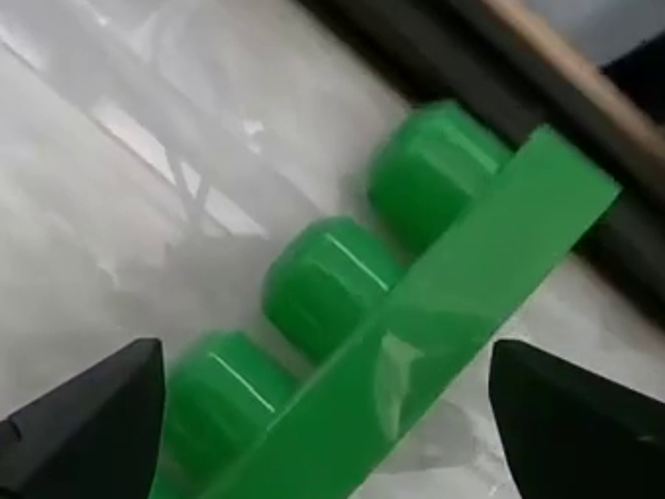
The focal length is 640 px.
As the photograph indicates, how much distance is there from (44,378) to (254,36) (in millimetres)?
94

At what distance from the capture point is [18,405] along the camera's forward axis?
13.7 centimetres

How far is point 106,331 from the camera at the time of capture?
14.1 cm

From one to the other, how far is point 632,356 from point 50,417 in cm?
13.8

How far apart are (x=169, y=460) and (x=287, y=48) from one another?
9.8 cm

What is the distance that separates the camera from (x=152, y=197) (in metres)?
0.145

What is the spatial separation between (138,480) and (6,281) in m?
0.075

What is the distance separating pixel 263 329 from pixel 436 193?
0.050 metres

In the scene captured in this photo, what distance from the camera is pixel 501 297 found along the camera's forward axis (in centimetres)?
12.5

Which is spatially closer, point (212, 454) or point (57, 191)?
point (212, 454)

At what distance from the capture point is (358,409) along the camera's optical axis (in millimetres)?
120

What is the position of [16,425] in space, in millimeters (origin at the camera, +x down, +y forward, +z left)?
(20, 69, 36)

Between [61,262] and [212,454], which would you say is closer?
[212,454]

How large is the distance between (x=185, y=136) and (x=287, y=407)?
0.068 m

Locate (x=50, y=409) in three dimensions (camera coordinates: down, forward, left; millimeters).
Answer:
(19, 73, 34)

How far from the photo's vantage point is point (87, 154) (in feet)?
0.470

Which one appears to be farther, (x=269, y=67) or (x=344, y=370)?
(x=269, y=67)

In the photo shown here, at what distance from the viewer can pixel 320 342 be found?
12.7 centimetres

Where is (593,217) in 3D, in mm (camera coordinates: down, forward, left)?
(-6, 130, -51)

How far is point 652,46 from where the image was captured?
0.160 m

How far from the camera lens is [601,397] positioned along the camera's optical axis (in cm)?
8.5
